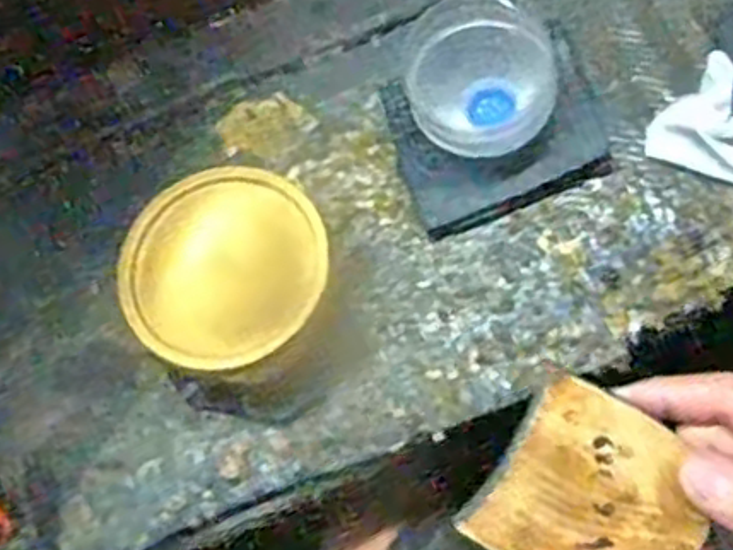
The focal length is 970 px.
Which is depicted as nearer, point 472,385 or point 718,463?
point 718,463

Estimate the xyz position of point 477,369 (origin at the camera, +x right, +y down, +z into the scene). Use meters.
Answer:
(0.059, 0.051, 0.516)

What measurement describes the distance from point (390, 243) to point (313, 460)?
0.411 feet

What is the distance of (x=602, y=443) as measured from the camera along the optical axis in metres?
0.369

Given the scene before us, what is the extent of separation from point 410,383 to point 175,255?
13.8 centimetres

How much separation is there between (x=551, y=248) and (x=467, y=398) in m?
0.094

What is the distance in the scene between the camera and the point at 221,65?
23.50 inches

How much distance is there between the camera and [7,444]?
1.786 feet

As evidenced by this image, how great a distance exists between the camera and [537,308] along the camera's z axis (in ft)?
1.702

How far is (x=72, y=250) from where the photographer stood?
1.875ft

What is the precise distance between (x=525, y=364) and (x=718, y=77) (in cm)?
18.5

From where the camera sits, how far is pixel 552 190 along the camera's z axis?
0.536m

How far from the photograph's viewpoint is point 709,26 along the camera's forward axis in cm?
55.0

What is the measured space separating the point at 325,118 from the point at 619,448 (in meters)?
0.292

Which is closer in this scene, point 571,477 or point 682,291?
point 571,477

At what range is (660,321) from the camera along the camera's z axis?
50.3 centimetres

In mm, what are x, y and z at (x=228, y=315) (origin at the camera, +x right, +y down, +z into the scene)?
(-61, 18, 457)

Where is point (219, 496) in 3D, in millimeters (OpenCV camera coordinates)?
(-73, 113, 519)

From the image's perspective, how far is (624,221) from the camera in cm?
52.0

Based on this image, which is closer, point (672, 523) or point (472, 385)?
point (672, 523)

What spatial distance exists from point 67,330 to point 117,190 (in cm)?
8.3
